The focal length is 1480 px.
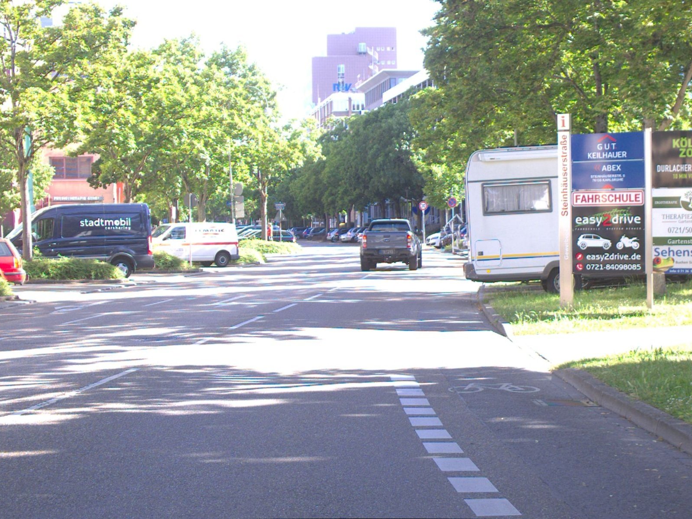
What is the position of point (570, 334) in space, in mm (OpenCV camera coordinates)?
(3157, 1041, 20803)

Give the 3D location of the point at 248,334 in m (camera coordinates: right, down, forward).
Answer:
(-1.40, 1.07, 21.22)

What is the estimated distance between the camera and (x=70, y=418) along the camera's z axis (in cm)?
1208

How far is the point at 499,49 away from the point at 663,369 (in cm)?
2028

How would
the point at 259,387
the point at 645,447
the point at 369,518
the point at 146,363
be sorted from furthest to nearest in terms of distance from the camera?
the point at 146,363 → the point at 259,387 → the point at 645,447 → the point at 369,518

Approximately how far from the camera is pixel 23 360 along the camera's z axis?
1815cm

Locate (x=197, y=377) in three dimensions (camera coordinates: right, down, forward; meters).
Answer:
(-1.54, 1.21, 15.34)

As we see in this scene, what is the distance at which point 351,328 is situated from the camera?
22416mm

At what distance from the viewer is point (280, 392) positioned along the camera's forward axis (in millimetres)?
14058

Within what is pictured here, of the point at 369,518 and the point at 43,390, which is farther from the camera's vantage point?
the point at 43,390

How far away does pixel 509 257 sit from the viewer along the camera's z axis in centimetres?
2864

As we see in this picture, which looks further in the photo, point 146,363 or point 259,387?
point 146,363

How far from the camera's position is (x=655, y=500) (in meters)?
8.41

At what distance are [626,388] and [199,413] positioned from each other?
384cm

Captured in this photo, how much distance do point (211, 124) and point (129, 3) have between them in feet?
40.0

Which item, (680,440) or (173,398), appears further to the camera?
(173,398)

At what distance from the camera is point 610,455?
1004 centimetres

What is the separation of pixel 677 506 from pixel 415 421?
3.84 m

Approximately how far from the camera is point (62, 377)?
15.7 metres

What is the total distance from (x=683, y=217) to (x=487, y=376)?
887 cm

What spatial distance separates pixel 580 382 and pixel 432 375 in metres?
1.71

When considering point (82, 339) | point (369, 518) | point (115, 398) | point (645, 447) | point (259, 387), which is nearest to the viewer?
point (369, 518)

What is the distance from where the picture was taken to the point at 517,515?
8070 millimetres
